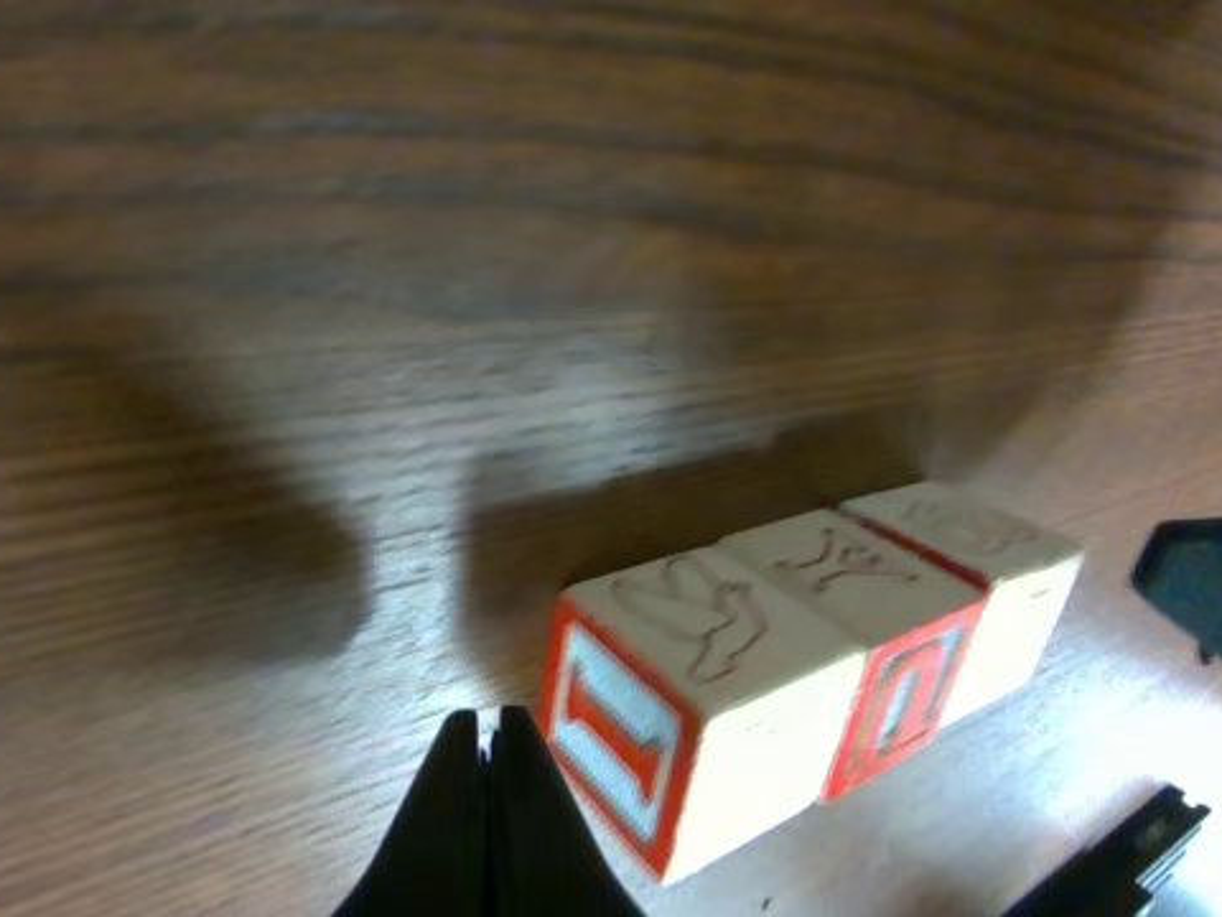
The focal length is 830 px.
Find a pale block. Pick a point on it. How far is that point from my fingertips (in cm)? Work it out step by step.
Where the fingertips would meet: at (487, 753), depth ≈ 9.5 cm
Pale block: at (983, 543), depth ≈ 14.1 cm
Forward = object depth − fingertip depth = 14.1 − 9.5 = 4.6 cm
Right of the fingertips ≈ 8.5 cm
Down from the fingertips ≈ -1.9 cm
Straight-line distance = √(forward² + right² + down²) = √(4.6² + 8.5² + (-1.9)²) = 9.8 cm
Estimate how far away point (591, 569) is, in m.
0.12
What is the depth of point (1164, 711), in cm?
37.9
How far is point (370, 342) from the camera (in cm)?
8.8
